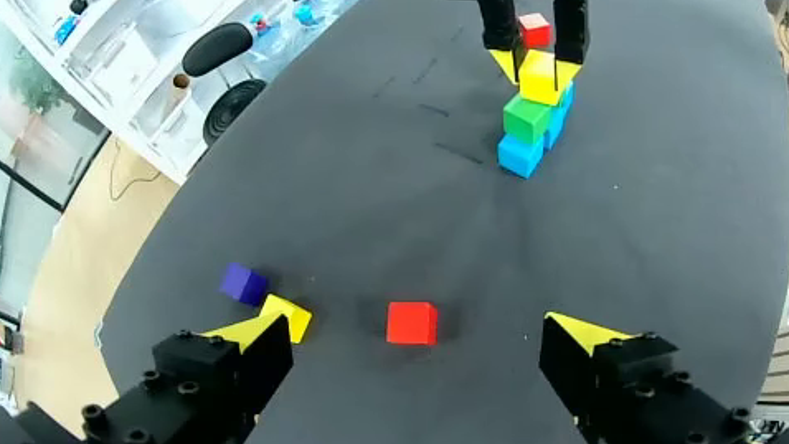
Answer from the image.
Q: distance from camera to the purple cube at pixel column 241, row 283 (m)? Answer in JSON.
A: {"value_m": 0.279}
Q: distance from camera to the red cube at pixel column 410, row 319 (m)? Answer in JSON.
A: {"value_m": 0.234}
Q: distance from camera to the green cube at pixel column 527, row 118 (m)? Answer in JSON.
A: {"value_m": 0.256}
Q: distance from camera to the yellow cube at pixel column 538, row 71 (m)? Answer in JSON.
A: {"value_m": 0.238}
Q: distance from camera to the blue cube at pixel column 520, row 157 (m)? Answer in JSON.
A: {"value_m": 0.278}
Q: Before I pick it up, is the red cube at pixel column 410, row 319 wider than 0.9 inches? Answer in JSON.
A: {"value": true}
